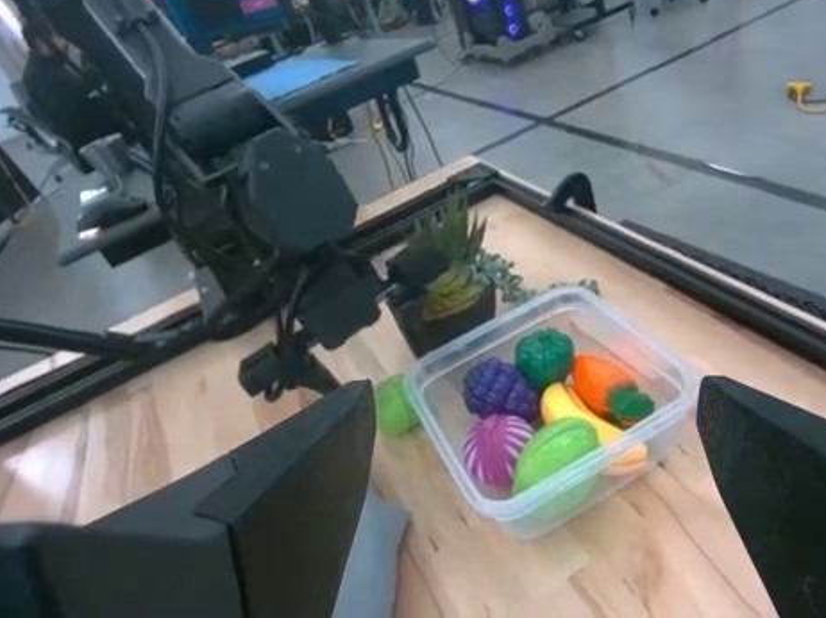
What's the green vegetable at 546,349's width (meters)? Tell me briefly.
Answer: Around 0.047 m across.
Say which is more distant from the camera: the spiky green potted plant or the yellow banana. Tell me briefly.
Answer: The spiky green potted plant is the farther one.
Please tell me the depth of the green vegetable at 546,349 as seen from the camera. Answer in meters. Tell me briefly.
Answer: It's about 0.458 m away.
